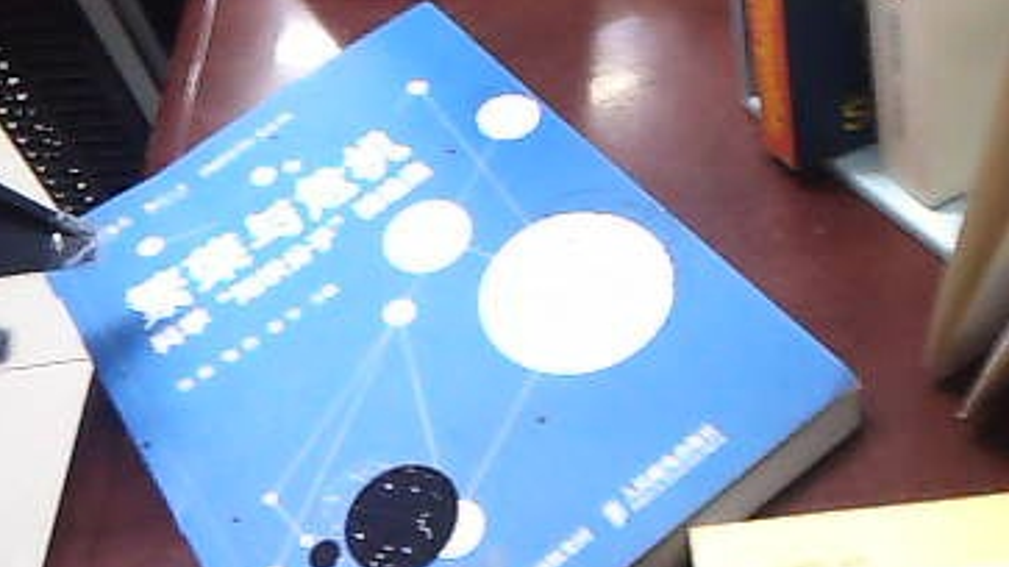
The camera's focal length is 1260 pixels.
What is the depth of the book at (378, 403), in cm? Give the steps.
Actual span ≈ 17.5 cm
Opposite edges: (181, 531), (671, 214)
Span in the image = sqrt((671 - 181)^2 + (531 - 214)^2) = 584 px
Distance = focal length * actual span / span in the image = 1260 * 17.5 / 584 = 37.8 cm
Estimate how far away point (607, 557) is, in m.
0.331
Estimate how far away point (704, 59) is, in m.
0.471
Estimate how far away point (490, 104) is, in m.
0.459
